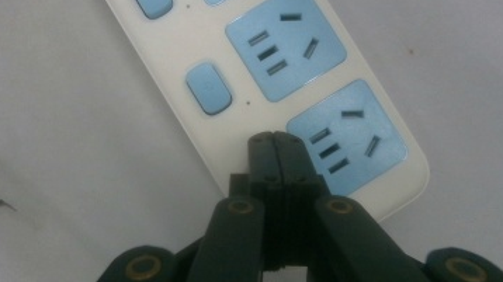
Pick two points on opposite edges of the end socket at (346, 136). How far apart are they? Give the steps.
Actual size ≈ 3.4 cm
Opposite edges: (323, 101), (374, 178)
Size in the image = √((374 − 323)² + (178 − 101)²) = 92 px
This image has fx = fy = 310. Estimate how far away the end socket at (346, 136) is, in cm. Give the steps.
Depth = focal length × actual size / size in the image = 310 × 3.4 / 92 = 11.5 cm
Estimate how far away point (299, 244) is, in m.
0.08
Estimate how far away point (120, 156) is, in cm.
13.9
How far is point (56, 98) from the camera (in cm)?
13.9
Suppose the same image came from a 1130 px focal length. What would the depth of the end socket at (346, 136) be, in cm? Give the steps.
Depth = focal length × actual size / size in the image = 1130 × 3.4 / 92 = 41.8 cm
